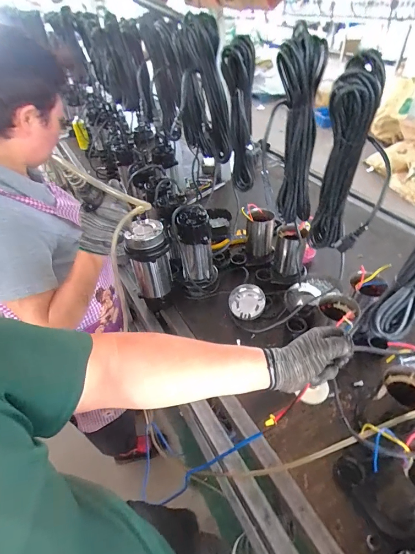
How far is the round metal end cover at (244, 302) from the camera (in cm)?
95.6
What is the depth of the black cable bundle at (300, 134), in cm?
63.2
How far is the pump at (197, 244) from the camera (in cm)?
92.7
